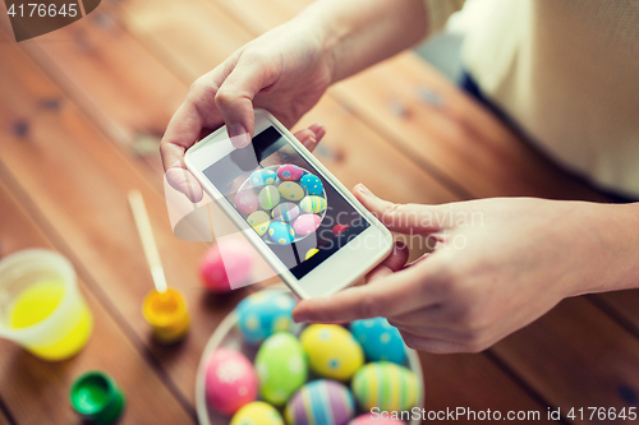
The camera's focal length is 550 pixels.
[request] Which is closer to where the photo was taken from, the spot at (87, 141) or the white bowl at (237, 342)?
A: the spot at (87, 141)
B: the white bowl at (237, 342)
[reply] B: the white bowl at (237, 342)
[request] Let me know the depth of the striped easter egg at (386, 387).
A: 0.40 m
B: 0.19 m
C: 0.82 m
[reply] A: 0.40 m
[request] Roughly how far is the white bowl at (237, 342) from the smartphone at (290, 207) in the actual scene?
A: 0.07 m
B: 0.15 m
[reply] B: 0.15 m
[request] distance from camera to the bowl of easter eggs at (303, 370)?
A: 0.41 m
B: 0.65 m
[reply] A: 0.41 m
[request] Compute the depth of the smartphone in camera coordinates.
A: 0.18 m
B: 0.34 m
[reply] B: 0.34 m
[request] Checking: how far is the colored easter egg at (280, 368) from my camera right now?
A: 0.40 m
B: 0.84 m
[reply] A: 0.40 m
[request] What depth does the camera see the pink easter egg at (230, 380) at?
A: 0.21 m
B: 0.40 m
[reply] B: 0.40 m
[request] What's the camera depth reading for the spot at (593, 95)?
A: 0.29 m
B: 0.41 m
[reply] B: 0.41 m
